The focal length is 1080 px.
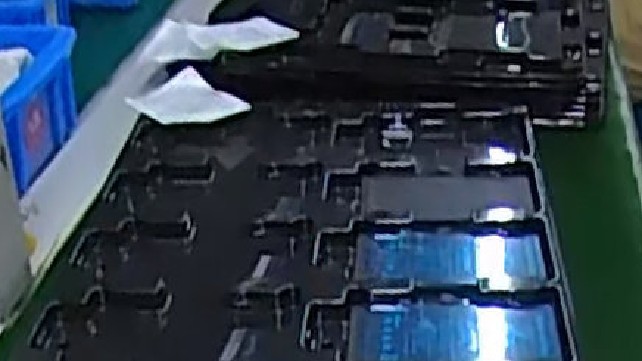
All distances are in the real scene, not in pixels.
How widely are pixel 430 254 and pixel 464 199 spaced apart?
5.6cm

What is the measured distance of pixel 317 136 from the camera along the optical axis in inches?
24.25

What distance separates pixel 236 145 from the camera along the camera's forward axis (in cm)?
62.3

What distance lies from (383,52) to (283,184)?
11.9cm

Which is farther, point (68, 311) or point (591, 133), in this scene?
point (591, 133)

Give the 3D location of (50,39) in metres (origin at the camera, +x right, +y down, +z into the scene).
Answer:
(-0.156, -0.082, 0.642)

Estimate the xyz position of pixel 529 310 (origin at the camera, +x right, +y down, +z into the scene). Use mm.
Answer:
(88, 55, 451)

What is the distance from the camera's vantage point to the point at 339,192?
557 mm

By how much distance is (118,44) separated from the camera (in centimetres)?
84.4

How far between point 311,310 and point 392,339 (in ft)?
0.126

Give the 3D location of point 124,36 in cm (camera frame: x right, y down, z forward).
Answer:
(-14.9, -11.0, 84.2)

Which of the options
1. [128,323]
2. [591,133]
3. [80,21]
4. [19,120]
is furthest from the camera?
[80,21]

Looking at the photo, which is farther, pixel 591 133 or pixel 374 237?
pixel 591 133

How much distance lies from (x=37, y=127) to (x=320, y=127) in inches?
6.00

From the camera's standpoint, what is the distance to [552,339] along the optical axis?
43.4cm

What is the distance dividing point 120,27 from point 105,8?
0.93 inches

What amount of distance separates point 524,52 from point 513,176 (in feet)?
0.351

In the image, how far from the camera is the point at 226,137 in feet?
2.032

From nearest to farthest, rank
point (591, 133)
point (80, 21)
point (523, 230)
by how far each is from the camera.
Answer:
point (523, 230) → point (591, 133) → point (80, 21)

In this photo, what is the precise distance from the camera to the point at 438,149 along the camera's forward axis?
61.9cm

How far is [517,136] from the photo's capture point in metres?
0.620

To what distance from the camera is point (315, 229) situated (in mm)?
511

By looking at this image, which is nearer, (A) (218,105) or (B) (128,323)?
(B) (128,323)
